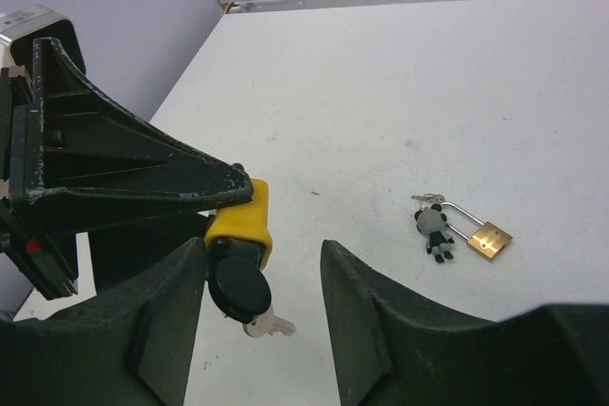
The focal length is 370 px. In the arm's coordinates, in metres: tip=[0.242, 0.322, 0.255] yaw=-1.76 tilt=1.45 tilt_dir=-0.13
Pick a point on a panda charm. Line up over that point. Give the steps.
Panda charm: at (432, 227)
Going straight down, the gripper lands at: (262, 247)
Gap right in the image ≈ 0.077 m
Gap up in the image ≈ 0.110 m
Image right, in the arm's axes = (cos(yaw), sin(yaw)) = (cos(-1.76), sin(-1.76)) = (-0.188, -0.982)
Image up, in the arm's axes = (-sin(yaw), cos(yaw)) = (0.982, -0.188)
Move = gap right * image right + gap up * image up = 0.077 * (-0.188, -0.982) + 0.110 * (0.982, -0.188) = (0.094, -0.096) m
New position = tip + move = (0.242, 0.322) + (0.094, -0.096) = (0.336, 0.226) m
Length of the move = sqrt(0.094^2 + (-0.096)^2) = 0.134 m
Lined up before moving (within 0.02 m)? 0.134 >= 0.02, so no
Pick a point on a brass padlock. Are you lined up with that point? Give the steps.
Brass padlock: at (489, 238)
Going straight down, the gripper lands at: (262, 247)
Gap right in the image ≈ 0.123 m
Gap up in the image ≈ 0.091 m
Image right, in the arm's axes = (cos(yaw), sin(yaw)) = (cos(-1.76), sin(-1.76)) = (-0.188, -0.982)
Image up, in the arm's axes = (-sin(yaw), cos(yaw)) = (0.982, -0.188)
Move = gap right * image right + gap up * image up = 0.123 * (-0.188, -0.982) + 0.091 * (0.982, -0.188) = (0.066, -0.138) m
New position = tip + move = (0.242, 0.322) + (0.066, -0.138) = (0.308, 0.184) m
Length of the move = sqrt(0.066^2 + (-0.138)^2) = 0.153 m
Lined up (within 0.02 m)? 0.153 >= 0.02, so no
